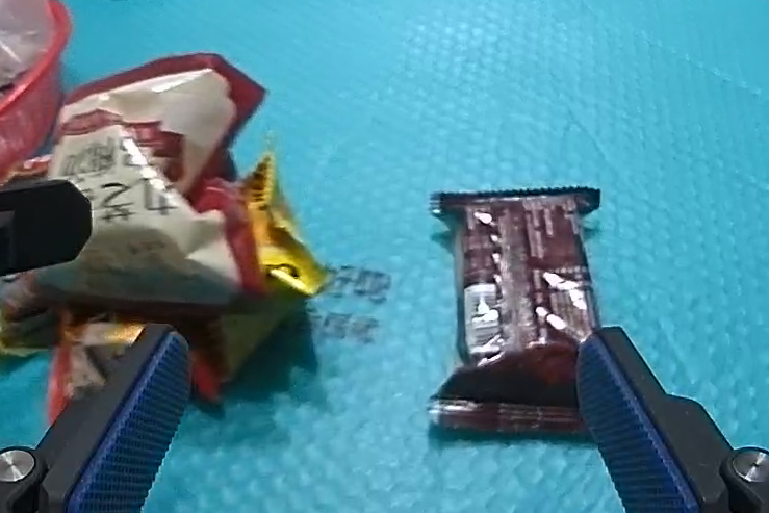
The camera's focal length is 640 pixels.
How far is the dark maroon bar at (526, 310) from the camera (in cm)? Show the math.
Real size ≈ 4.7 cm
Endpoints: (459, 310), (597, 312)
Size in pixels = √((597 − 459)² + (312 − 310)²) = 138 px
Distance from the camera = focal length × real size / size in pixels = 640 × 4.7 / 138 = 21.8 cm
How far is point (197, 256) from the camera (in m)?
0.183
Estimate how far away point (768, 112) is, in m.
0.282
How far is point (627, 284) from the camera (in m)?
0.234
